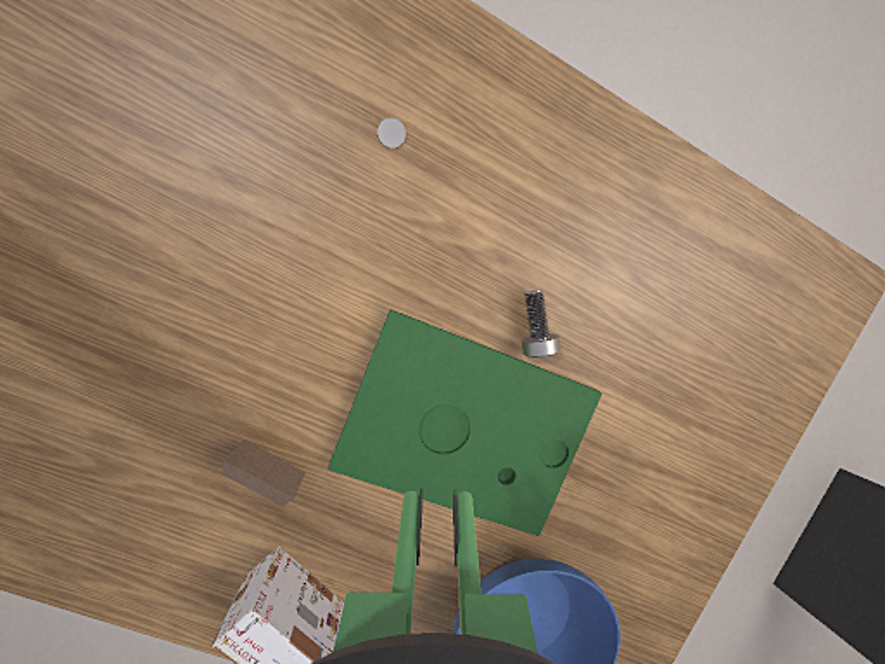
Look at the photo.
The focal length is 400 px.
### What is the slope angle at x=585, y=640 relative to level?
approx. 47 degrees

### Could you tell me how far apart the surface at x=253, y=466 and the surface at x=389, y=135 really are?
approx. 0.266 m

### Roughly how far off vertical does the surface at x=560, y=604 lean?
approx. 89 degrees

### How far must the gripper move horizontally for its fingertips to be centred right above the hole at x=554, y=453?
approx. 0.136 m

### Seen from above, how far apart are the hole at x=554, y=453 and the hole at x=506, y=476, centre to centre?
approx. 0.045 m

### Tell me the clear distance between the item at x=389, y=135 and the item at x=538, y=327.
approx. 0.148 m

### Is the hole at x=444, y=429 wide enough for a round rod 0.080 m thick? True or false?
false

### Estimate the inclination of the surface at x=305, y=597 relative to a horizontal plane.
approx. 90 degrees

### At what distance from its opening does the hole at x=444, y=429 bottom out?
approx. 0.005 m

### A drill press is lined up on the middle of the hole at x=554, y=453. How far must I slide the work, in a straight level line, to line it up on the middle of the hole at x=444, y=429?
approx. 0.097 m

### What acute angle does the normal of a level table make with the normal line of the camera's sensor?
approx. 10 degrees

